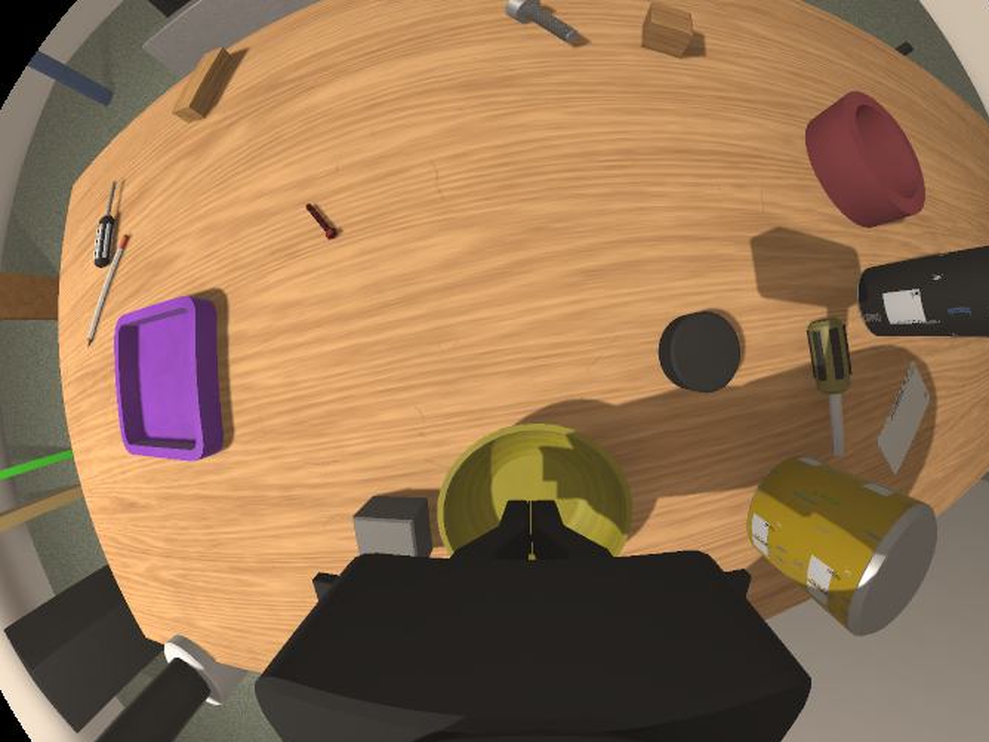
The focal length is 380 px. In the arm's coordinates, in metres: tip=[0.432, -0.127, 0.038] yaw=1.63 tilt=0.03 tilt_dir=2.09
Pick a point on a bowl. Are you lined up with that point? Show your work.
Bowl: at (535, 476)
Going straight down, the gripper lands at: (529, 492)
Error right in the image ~ 0.004 m
Error up in the image ~ 0.010 m
Image right, in the arm's axes = (cos(yaw), sin(yaw)) = (cos(1.63), sin(1.63)) = (-0.059, 0.998)
Image up, in the arm's axes = (-sin(yaw), cos(yaw)) = (-0.998, -0.059)
Move = error right * image right + error up * image up = 0.004 * (-0.059, 0.998) + 0.010 * (-0.998, -0.059) = (-0.010, 0.003) m
New position = tip + move = (0.432, -0.127) + (-0.010, 0.003) = (0.422, -0.124) m
Length of the move = sqrt((-0.010)**2 + 0.003**2) = 0.010 m
Lined up (within 0.02 m)? 0.010 < 0.02, so yes
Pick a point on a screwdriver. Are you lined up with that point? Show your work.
Screwdriver: at (831, 371)
Going straight down, the gripper lands at: (529, 492)
Error right in the image ~ 0.185 m
Error up in the image ~ 0.070 m
Image right, in the arm's axes = (cos(yaw), sin(yaw)) = (cos(1.63), sin(1.63)) = (-0.059, 0.998)
Image up, in the arm's axes = (-sin(yaw), cos(yaw)) = (-0.998, -0.059)
Move = error right * image right + error up * image up = 0.185 * (-0.059, 0.998) + 0.070 * (-0.998, -0.059) = (-0.081, 0.180) m
New position = tip + move = (0.432, -0.127) + (-0.081, 0.180) = (0.351, 0.053) m
Length of the move = sqrt((-0.081)**2 + 0.180**2) = 0.197 m
Lined up (within 0.02 m)? 0.197 >= 0.02, so no
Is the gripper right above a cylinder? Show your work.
Cylinder: at (699, 351)
Going straight down, the gripper lands at: (529, 492)
Error right in the image ~ 0.087 m
Error up in the image ~ 0.077 m
Image right, in the arm's axes = (cos(yaw), sin(yaw)) = (cos(1.63), sin(1.63)) = (-0.059, 0.998)
Image up, in the arm's axes = (-sin(yaw), cos(yaw)) = (-0.998, -0.059)
Move = error right * image right + error up * image up = 0.087 * (-0.059, 0.998) + 0.077 * (-0.998, -0.059) = (-0.082, 0.082) m
New position = tip + move = (0.432, -0.127) + (-0.082, 0.082) = (0.350, -0.045) m
Length of the move = sqrt((-0.082)**2 + 0.082**2) = 0.116 m
Lined up (within 0.02 m)? 0.116 >= 0.02, so no
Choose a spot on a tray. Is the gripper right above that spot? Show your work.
Tray: at (165, 379)
Going straight down, the gripper lands at: (529, 492)
Error right in the image ~ -0.272 m
Error up in the image ~ 0.067 m
Image right, in the arm's axes = (cos(yaw), sin(yaw)) = (cos(1.63), sin(1.63)) = (-0.059, 0.998)
Image up, in the arm's axes = (-sin(yaw), cos(yaw)) = (-0.998, -0.059)
Move = error right * image right + error up * image up = -0.272 * (-0.059, 0.998) + 0.067 * (-0.998, -0.059) = (-0.051, -0.275) m
New position = tip + move = (0.432, -0.127) + (-0.051, -0.275) = (0.381, -0.402) m
Length of the move = sqrt((-0.051)**2 + (-0.275)**2) = 0.280 m
Lined up (within 0.02 m)? 0.280 >= 0.02, so no
